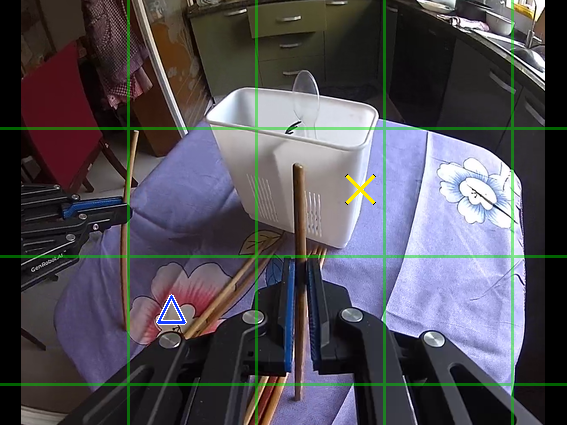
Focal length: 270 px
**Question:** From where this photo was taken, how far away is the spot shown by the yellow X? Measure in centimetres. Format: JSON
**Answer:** {"result_cm": 23.9}

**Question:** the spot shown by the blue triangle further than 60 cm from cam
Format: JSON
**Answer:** {"result": false}

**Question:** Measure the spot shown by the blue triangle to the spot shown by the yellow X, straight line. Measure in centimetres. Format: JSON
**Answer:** {"result_cm": 25.3}

